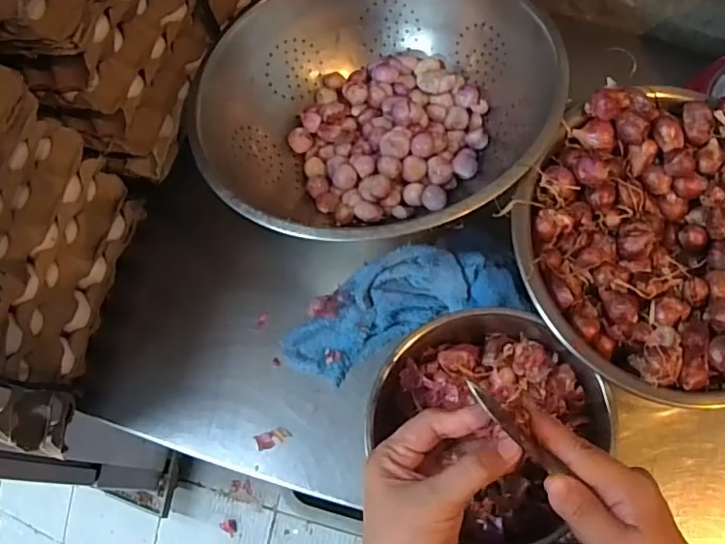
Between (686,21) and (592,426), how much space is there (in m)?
0.49

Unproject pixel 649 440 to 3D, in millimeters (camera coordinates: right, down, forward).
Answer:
(256, 148, 472)

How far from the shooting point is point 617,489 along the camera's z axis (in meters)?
0.28

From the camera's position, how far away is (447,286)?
0.53 meters

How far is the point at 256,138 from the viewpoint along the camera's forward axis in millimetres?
590

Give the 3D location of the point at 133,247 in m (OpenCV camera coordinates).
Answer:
(-0.260, -0.034, 0.640)

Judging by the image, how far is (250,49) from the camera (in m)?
0.57

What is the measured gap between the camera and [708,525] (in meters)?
0.43

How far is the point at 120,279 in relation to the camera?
2.061 feet

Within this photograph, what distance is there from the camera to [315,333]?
551 millimetres

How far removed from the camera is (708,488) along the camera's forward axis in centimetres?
44.4

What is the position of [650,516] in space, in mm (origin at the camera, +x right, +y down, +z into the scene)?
(152, 129, 271)

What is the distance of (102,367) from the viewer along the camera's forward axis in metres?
0.60
